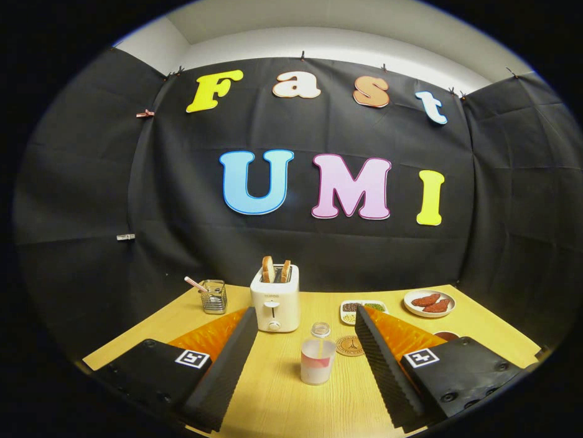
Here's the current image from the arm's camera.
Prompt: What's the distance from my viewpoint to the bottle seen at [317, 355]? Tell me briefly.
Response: From where the picture was taken, the bottle seen at [317, 355] is about 24.4 centimetres away.

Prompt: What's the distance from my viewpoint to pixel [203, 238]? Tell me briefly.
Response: From where the picture was taken, pixel [203, 238] is about 81.5 centimetres away.

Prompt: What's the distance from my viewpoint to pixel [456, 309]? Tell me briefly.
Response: From where the picture was taken, pixel [456, 309] is about 47.1 centimetres away.

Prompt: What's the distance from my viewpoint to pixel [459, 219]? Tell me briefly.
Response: From where the picture was taken, pixel [459, 219] is about 85.7 centimetres away.

